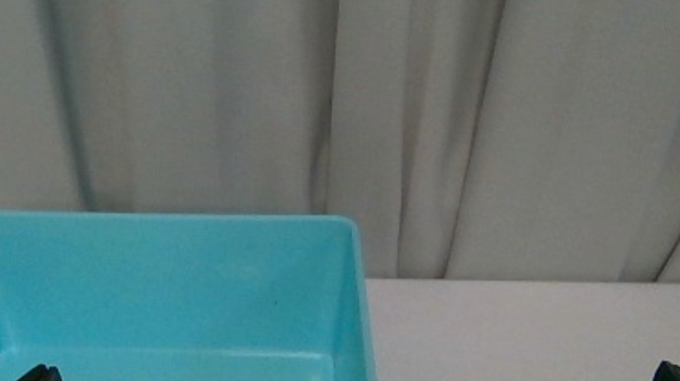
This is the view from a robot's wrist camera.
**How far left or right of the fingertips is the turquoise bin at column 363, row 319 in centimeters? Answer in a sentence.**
Taken left-right from the claw, the turquoise bin at column 363, row 319 is located 3.1 centimetres to the right.

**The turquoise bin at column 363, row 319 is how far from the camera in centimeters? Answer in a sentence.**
The turquoise bin at column 363, row 319 lies at roughly 35.0 centimetres from the camera.

